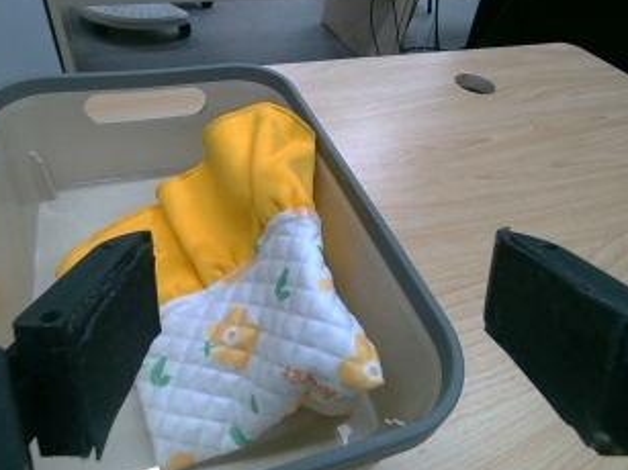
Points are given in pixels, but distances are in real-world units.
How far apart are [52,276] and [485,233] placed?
0.318 meters

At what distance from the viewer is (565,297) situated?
7.9cm

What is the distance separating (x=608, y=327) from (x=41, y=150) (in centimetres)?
32.8

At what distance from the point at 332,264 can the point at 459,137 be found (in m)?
0.266

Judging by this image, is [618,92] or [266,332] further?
[618,92]

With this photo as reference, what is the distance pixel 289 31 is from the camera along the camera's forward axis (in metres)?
1.951

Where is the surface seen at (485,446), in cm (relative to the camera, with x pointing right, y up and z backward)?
(9.2, -11.4, -24.7)

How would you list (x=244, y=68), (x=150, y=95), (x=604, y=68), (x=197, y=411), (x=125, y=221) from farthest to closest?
(x=604, y=68) → (x=150, y=95) → (x=244, y=68) → (x=125, y=221) → (x=197, y=411)

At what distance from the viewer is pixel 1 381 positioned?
0.176 feet

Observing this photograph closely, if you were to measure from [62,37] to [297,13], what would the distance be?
1211mm

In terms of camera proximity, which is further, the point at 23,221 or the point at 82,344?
the point at 23,221

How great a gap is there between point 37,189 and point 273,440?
0.774ft

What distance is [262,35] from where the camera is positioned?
189.5cm

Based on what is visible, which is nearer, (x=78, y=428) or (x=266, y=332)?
(x=78, y=428)

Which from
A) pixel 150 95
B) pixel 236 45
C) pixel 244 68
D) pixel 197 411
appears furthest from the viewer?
pixel 236 45

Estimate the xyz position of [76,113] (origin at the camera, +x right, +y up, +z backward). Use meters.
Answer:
(-0.162, 0.083, -0.289)

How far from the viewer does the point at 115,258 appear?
79 mm

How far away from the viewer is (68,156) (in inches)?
12.02

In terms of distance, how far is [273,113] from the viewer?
25.0 cm

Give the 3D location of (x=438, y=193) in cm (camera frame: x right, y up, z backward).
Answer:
(10.6, 3.6, -39.1)

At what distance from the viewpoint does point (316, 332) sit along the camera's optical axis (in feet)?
0.610

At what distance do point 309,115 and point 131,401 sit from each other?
195 mm

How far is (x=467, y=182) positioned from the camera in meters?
0.408
